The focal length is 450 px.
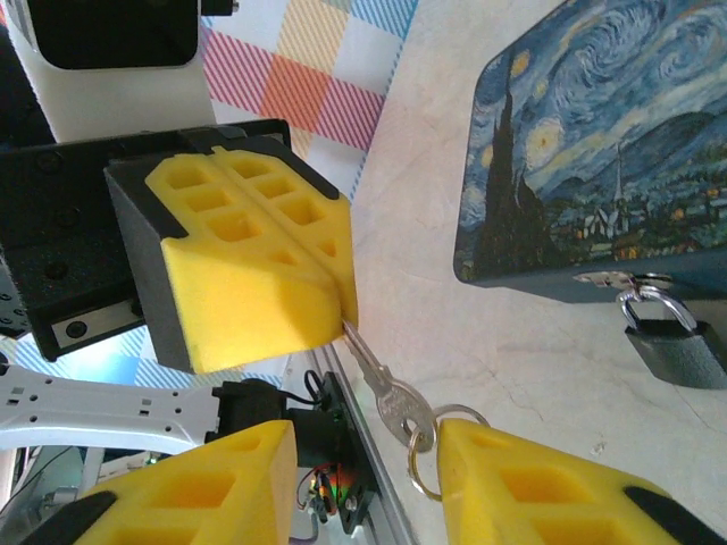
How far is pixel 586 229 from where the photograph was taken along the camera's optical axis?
0.17 m

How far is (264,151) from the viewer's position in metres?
0.13

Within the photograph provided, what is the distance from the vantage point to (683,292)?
0.589ft

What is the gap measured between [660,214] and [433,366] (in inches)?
10.15

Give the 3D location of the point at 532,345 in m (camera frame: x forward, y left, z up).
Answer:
(0.278, -0.109, -0.045)

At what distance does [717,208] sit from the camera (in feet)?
0.41

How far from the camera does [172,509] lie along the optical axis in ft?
0.19

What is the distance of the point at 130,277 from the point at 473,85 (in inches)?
14.70

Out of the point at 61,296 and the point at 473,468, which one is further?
the point at 61,296

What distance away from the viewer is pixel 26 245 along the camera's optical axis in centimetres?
11.9

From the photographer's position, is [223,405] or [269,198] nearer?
[269,198]

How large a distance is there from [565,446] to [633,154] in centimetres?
16.1

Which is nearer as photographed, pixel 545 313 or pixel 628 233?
pixel 628 233

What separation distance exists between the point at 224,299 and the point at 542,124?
0.17 meters

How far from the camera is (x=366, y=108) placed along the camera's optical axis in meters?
0.70

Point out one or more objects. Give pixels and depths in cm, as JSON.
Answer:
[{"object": "padlock", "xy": [676, 350], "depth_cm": 17.3}, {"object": "key", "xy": [392, 403], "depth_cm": 9.4}]

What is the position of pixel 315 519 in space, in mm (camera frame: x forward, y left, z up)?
(485, 47, -268)

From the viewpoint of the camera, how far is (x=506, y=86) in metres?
0.23
